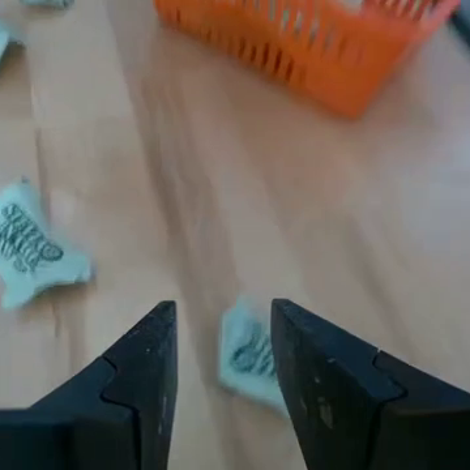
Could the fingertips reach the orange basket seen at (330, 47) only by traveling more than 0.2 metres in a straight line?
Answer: No.
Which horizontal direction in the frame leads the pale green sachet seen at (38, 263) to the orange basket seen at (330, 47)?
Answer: Right.
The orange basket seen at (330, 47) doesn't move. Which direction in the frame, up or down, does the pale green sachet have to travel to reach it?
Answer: Up.
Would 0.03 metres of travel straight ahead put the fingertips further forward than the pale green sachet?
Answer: No.
